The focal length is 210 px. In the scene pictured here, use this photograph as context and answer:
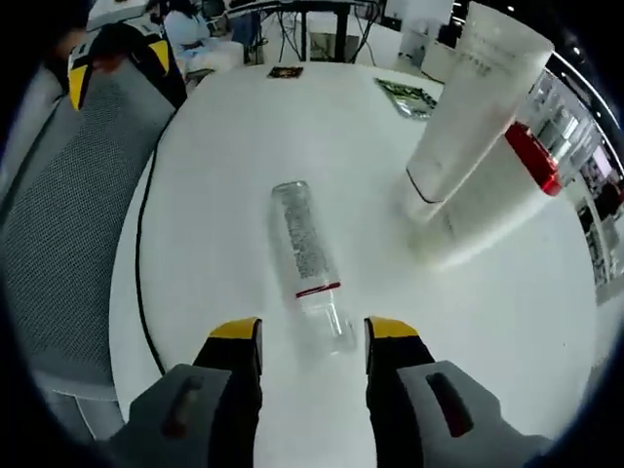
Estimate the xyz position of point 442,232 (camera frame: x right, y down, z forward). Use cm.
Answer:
(8.7, 0.2, 12.1)

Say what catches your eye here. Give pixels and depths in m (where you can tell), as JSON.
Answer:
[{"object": "white table", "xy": [245, 127], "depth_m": 0.221}, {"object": "clear bottle", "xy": [305, 255]}, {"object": "white tube", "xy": [468, 107], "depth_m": 0.071}, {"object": "red-capped white bottle", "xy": [497, 190]}, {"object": "grey mesh chair", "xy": [68, 195]}]

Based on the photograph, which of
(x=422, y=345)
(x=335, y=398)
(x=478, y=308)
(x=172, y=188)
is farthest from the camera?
(x=172, y=188)

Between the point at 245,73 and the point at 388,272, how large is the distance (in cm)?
43.6

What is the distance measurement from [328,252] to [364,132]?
160mm

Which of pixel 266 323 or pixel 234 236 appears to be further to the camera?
pixel 234 236

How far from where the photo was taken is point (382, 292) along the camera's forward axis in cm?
14.1

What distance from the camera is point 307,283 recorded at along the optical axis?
114 mm

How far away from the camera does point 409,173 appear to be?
6.03 inches

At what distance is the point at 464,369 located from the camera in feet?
0.358

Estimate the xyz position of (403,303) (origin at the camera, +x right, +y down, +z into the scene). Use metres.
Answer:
(0.067, 0.055, 0.137)

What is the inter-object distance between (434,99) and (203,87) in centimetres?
46.5

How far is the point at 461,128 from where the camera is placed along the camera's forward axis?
80 mm

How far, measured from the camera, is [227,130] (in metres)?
0.218

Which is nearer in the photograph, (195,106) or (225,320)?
(225,320)

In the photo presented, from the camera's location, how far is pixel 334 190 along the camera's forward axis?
18.0 cm

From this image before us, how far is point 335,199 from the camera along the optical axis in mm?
176

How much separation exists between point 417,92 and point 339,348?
45.3cm
